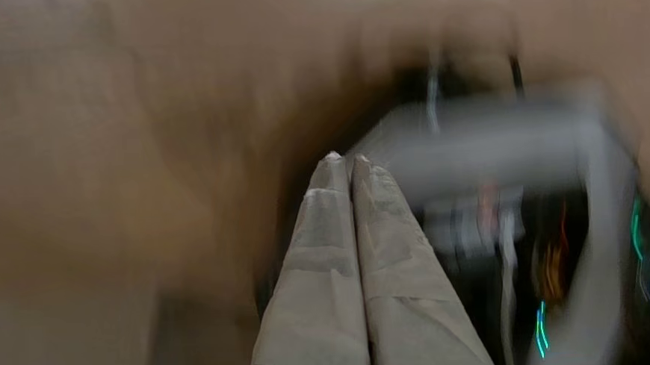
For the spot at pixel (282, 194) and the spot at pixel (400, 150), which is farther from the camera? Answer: The spot at pixel (282, 194)
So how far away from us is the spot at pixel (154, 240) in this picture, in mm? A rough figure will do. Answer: 865mm
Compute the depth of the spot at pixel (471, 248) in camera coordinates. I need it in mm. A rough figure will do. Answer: 639mm
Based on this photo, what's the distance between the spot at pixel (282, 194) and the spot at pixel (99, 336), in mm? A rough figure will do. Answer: 436mm
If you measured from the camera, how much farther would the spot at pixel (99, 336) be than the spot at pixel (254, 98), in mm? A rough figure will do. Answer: 118mm
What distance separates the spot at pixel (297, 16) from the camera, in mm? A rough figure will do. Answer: 699mm
